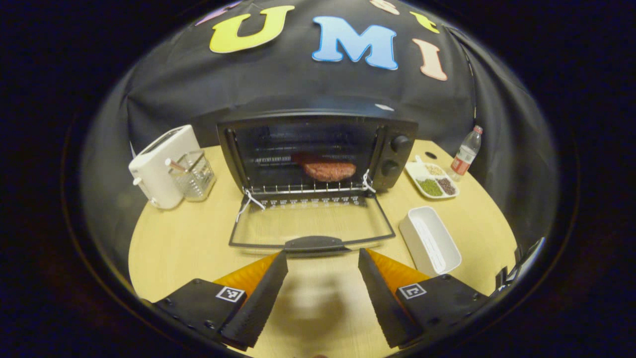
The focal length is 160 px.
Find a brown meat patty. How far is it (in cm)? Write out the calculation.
Location: (325, 169)
Edges: (298, 163), (352, 175)
Size in pixels = sqrt((352 - 298)**2 + (175 - 163)**2) = 55 px
Actual size ~ 11.3 cm
Depth = focal length * actual size / size in pixels = 160 * 11.3 / 55 = 32.9 cm
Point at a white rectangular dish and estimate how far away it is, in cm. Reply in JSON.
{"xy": [436, 255], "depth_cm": 21.9}
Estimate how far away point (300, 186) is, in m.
0.336
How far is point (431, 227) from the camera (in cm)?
26.4
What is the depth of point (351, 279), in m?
0.214
